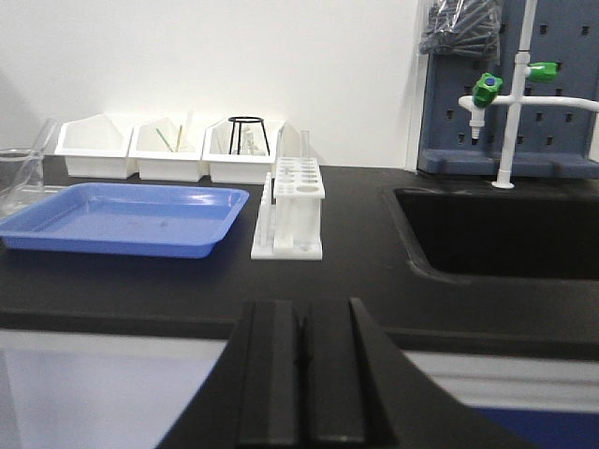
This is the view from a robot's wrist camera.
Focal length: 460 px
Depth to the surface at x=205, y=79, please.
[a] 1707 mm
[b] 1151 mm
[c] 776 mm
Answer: b
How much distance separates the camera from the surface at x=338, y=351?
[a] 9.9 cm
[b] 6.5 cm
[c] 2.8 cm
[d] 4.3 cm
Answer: a
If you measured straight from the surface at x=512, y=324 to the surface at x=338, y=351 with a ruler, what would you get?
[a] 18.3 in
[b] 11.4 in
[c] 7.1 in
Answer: a
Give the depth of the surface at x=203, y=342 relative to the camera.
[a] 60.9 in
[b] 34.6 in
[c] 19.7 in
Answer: c
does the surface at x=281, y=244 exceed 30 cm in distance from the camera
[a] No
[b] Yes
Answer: b
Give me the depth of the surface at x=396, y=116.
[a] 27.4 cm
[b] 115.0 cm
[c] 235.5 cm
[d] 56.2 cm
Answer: b
